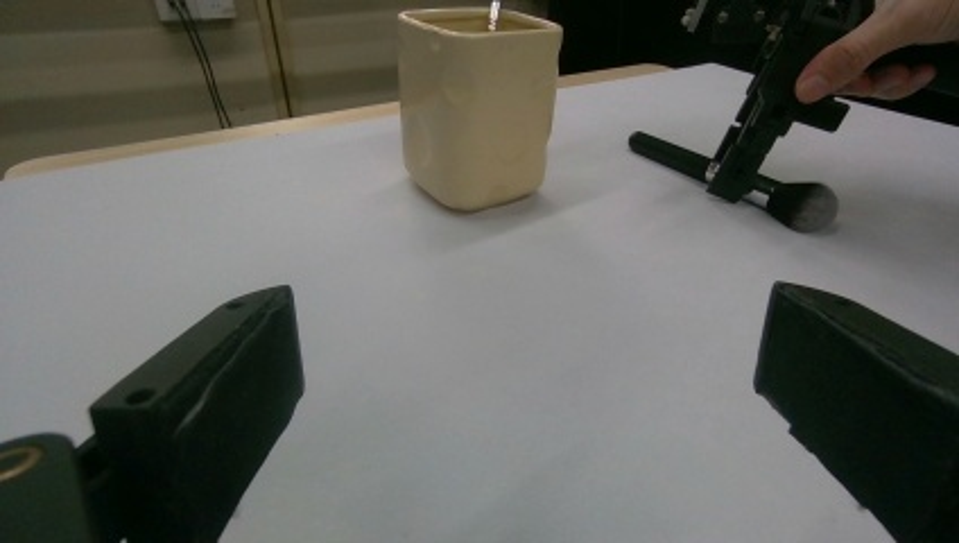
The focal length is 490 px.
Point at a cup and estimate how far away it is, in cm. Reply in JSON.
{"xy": [478, 73], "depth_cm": 26.4}
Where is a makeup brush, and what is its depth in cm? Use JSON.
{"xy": [804, 202], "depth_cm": 31.0}
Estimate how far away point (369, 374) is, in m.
0.209
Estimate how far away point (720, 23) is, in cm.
29.5
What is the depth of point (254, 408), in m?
0.075
